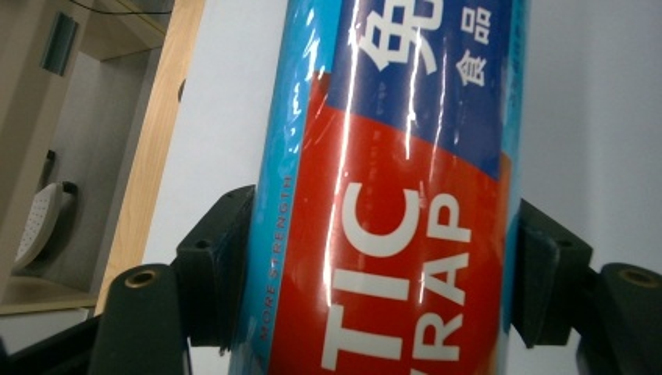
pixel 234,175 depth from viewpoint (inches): 13
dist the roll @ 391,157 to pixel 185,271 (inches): 2
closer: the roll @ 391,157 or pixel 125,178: roll @ 391,157
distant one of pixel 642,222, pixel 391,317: pixel 642,222
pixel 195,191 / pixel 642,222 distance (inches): 14
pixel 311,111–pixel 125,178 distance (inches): 60
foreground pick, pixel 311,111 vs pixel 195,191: pixel 311,111
